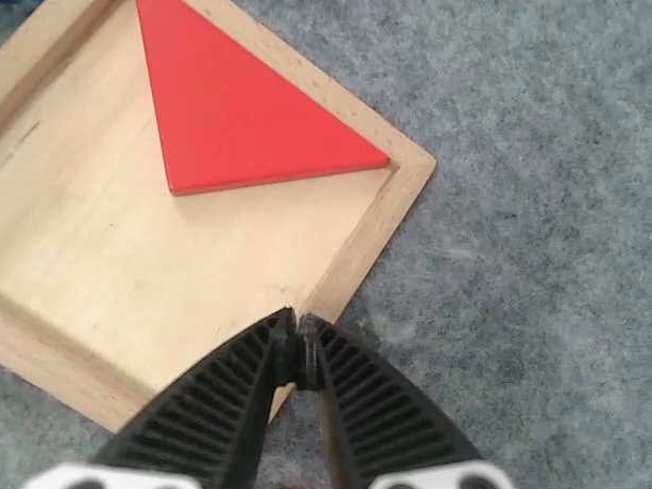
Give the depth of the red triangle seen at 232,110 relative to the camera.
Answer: Approximately 14.8 cm
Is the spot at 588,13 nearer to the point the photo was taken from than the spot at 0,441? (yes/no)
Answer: No
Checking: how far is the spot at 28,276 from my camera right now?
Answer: Approximately 13.9 cm
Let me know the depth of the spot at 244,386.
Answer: Approximately 10.0 cm
